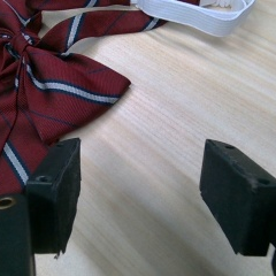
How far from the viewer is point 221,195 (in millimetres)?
85

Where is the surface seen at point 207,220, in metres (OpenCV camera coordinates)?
(0.031, 0.037, 0.116)

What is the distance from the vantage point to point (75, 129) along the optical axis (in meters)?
0.131

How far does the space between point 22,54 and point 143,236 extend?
118mm

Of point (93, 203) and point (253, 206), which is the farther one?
point (93, 203)

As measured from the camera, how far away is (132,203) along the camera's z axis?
0.393 feet

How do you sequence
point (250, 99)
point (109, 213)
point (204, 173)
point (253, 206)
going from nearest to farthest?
point (253, 206) → point (204, 173) → point (109, 213) → point (250, 99)

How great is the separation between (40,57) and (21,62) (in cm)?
1.4

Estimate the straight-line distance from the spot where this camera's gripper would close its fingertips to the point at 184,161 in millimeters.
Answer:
28

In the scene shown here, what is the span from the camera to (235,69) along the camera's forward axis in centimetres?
14.6

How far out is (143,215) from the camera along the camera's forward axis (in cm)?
11.7

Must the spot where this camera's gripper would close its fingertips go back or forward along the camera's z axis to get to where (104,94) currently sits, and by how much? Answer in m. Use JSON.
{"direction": "forward", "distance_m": 0.022}

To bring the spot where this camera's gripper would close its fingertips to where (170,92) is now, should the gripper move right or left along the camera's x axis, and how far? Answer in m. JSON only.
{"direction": "right", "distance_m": 0.019}

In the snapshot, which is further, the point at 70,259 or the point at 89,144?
the point at 89,144

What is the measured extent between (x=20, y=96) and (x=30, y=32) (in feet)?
0.130

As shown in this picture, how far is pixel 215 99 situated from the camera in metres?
0.139

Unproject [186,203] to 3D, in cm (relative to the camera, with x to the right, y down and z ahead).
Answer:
(2.3, 3.0, 11.9)

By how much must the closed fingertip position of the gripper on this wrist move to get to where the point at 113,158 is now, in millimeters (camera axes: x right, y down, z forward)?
(-12, 4, 16)

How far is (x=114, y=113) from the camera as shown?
138 millimetres

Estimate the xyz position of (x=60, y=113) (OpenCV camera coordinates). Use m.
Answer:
(-0.041, -0.013, 0.127)

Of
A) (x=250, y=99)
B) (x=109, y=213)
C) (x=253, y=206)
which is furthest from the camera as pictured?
(x=250, y=99)

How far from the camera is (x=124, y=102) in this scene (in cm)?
14.0

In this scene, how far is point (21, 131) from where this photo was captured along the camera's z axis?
0.434ft

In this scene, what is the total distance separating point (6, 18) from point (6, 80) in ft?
0.139

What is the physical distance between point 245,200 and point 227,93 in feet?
0.271

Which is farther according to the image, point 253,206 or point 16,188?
point 16,188
